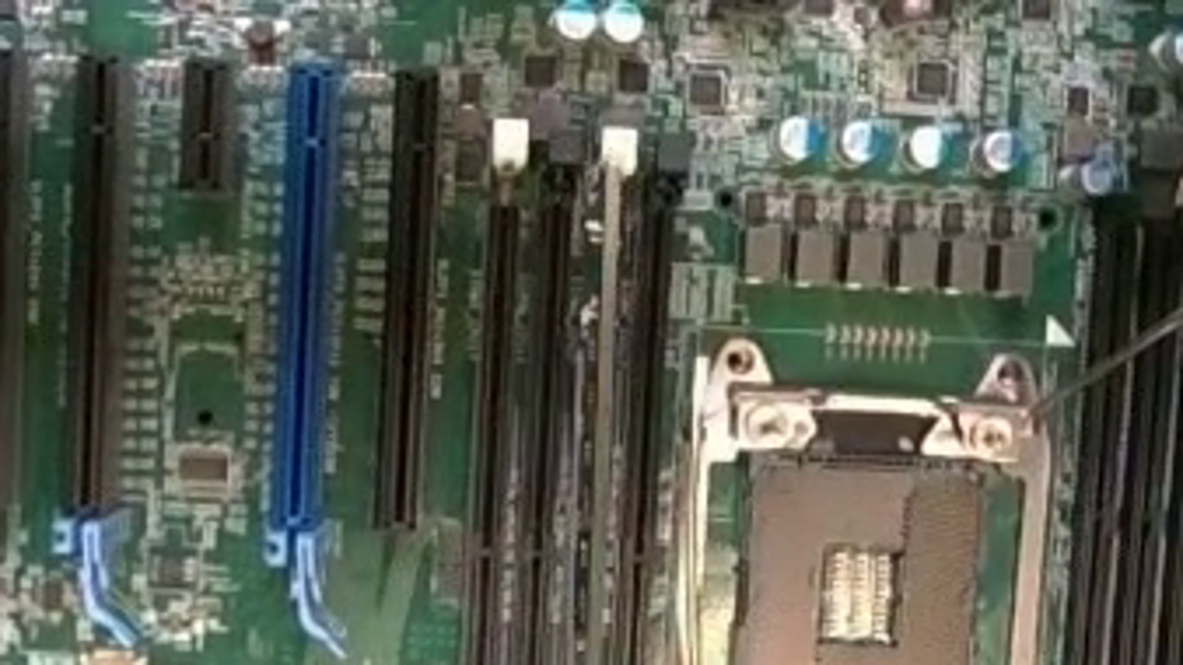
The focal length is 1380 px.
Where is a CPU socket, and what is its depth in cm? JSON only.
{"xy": [855, 582], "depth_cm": 28.4}
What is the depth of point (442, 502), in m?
0.281
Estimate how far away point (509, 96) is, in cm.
27.7
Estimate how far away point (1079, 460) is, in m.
0.284
